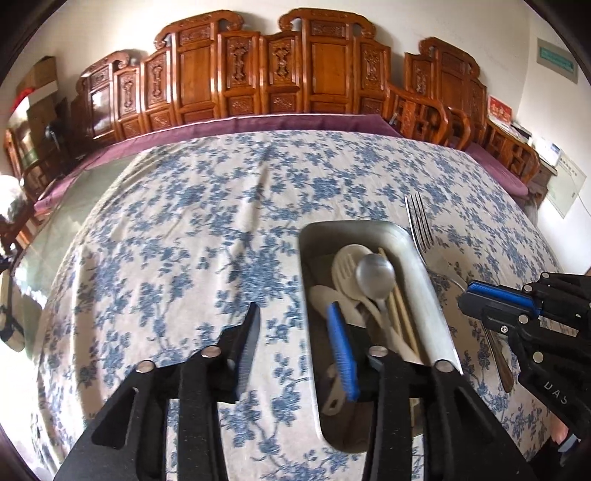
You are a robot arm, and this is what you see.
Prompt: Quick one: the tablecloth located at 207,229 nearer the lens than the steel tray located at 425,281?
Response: No

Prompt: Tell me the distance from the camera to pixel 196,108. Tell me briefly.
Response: Close to 96.6 centimeters.

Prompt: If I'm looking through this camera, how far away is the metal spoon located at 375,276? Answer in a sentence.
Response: That's 22.1 centimeters.

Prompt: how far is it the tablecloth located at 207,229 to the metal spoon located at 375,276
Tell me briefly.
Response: ~22.6 centimeters

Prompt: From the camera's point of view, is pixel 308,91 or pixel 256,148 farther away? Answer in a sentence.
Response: Pixel 308,91 is the more distant one.

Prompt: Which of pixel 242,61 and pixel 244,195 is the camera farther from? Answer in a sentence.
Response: The farther one is pixel 242,61.

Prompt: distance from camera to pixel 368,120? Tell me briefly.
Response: Around 95.9 centimeters.

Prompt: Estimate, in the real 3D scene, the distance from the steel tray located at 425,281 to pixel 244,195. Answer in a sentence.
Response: It's about 28.5 centimeters.

